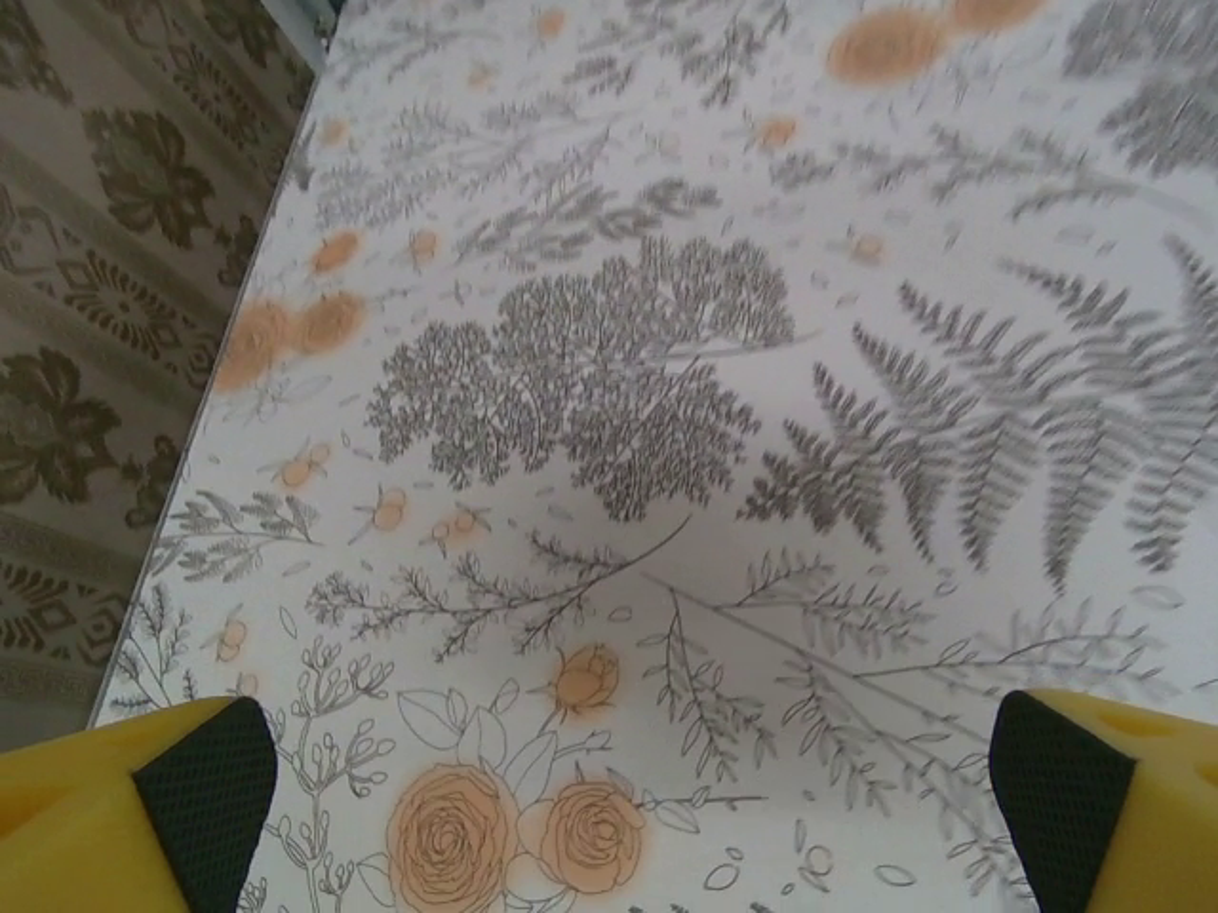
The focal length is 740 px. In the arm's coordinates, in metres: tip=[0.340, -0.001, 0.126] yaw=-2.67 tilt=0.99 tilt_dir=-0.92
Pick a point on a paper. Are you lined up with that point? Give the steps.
Paper: pixel (712, 404)
Spot straight below the gripper: (749, 798)
Gap right in the image: about 0.001 m
Gap up in the image: about 0.114 m
Image right, in the arm's axes = (cos(yaw), sin(yaw)) = (cos(-2.67), sin(-2.67)) = (-0.891, -0.454)
Image up, in the arm's axes = (-sin(yaw), cos(yaw)) = (0.454, -0.891)
Move = gap right * image right + gap up * image up = 0.001 * (-0.891, -0.454) + 0.114 * (0.454, -0.891) = (0.051, -0.102) m
New position = tip + move = (0.340, -0.001) + (0.051, -0.102) = (0.391, -0.103) m
Length of the move = sqrt(0.051^2 + (-0.102)^2) = 0.114 m
Lined up (within 0.02 m)? 0.114 >= 0.02, so no
